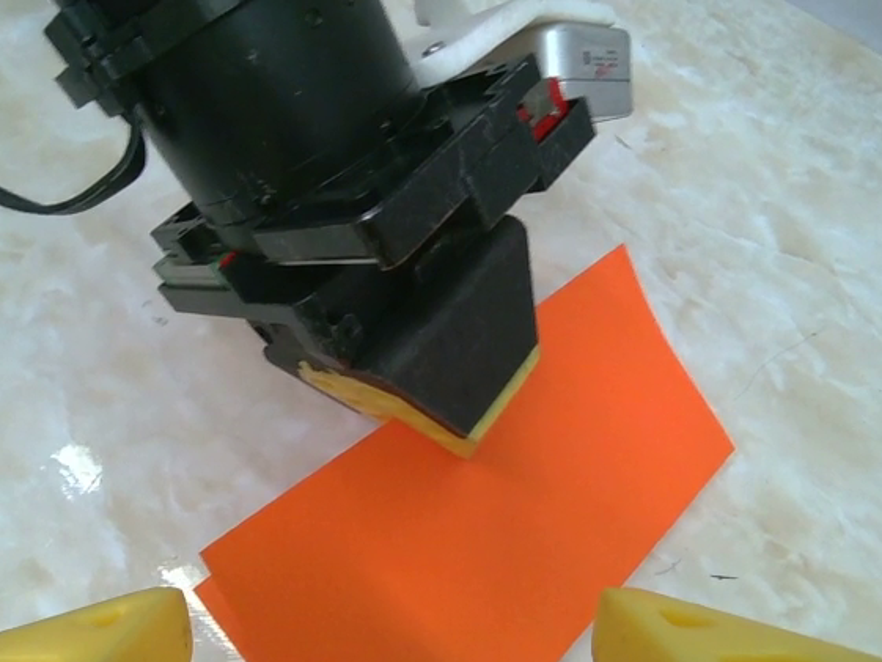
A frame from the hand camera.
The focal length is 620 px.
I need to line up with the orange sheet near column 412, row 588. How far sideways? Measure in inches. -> right 0.3 inches
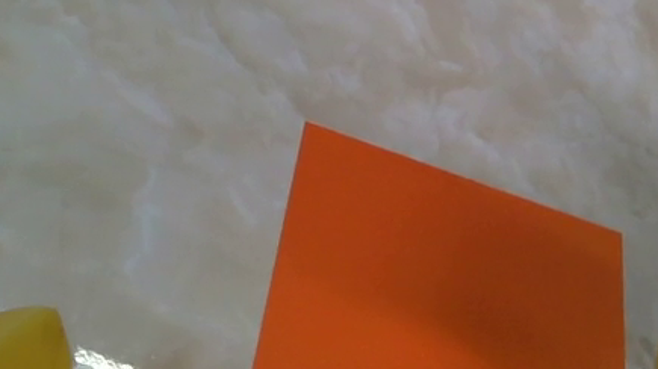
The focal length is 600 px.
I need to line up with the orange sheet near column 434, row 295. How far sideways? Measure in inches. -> right 1.2 inches
